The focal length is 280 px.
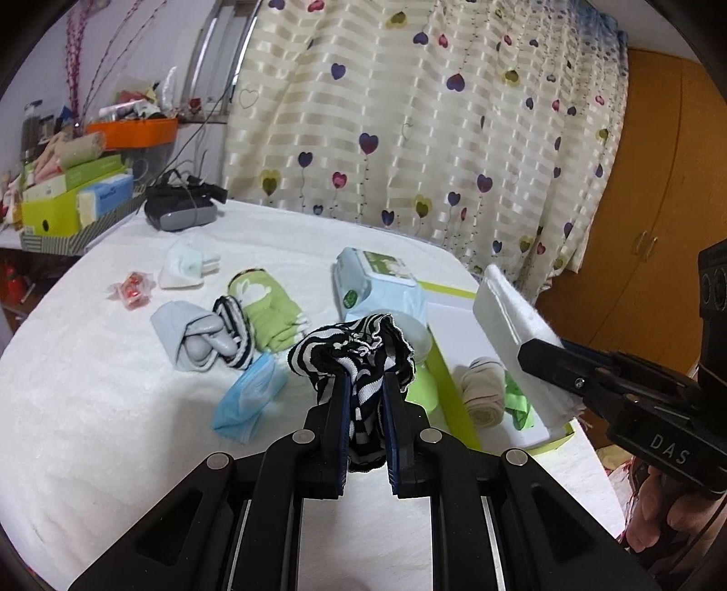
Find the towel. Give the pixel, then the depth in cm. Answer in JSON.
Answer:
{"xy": [518, 328], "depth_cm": 13.5}

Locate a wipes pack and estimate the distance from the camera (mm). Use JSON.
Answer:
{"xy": [377, 282], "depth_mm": 304}

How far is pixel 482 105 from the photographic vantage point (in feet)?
2.005

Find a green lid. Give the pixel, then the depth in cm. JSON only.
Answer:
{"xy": [425, 389], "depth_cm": 20.6}

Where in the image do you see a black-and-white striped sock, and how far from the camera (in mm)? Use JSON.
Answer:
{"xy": [352, 353], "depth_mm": 113}

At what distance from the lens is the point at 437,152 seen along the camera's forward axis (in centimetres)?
72.6

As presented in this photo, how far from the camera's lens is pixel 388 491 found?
0.598 feet

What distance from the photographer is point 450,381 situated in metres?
0.258

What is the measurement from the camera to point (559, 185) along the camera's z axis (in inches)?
30.90

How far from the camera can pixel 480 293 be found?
15.8 centimetres

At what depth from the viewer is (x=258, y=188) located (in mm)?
664

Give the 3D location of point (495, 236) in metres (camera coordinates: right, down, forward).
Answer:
(0.480, -0.264, 0.913)

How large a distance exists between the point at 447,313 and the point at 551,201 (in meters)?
0.822

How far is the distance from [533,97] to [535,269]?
667 mm

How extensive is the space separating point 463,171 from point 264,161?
1.912 feet

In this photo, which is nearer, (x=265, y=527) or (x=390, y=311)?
(x=265, y=527)

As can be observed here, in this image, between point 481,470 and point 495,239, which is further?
point 495,239

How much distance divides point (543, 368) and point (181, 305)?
0.271 m

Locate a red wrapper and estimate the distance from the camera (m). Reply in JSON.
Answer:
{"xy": [132, 289], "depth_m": 0.235}

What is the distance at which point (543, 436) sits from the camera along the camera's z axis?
25.9 cm

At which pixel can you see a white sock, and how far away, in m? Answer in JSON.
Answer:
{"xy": [186, 266], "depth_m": 0.285}

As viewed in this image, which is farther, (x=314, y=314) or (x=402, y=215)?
(x=402, y=215)

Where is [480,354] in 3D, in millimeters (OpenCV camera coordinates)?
(162, 63, 359)
